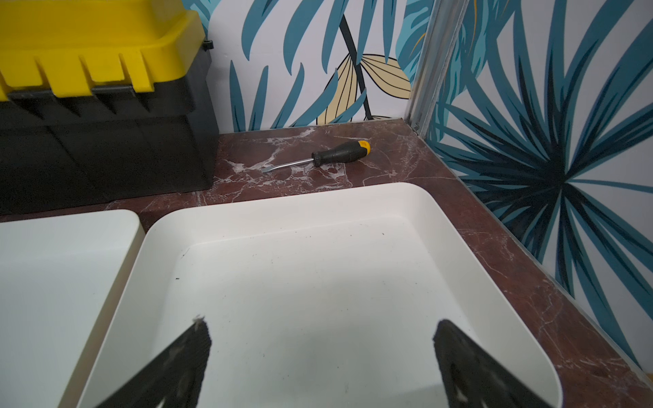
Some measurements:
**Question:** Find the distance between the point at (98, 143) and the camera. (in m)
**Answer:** 0.221

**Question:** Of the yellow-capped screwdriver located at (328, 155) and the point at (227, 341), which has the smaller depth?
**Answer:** point at (227, 341)

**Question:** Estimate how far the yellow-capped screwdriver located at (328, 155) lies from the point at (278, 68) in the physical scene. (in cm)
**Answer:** 17.5

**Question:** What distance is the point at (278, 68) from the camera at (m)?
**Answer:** 0.386

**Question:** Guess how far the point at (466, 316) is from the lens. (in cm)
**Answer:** 19.3

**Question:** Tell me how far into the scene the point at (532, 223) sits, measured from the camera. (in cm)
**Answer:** 29.7

